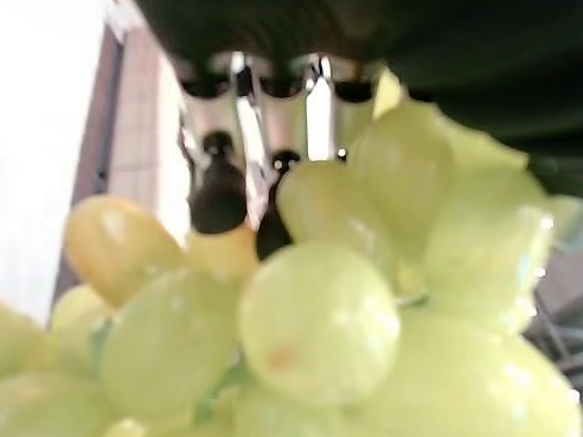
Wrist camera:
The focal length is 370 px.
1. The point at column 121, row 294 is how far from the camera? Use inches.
Somewhere near 3.2 in.
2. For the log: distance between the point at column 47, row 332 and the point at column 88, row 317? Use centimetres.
Roughly 1.4 cm in a straight line.
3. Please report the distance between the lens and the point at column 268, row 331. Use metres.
It's roughly 0.060 m from the lens.
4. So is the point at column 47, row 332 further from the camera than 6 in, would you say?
no
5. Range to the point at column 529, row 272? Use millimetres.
I'd estimate 67 mm.
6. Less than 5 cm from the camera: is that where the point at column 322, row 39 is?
no
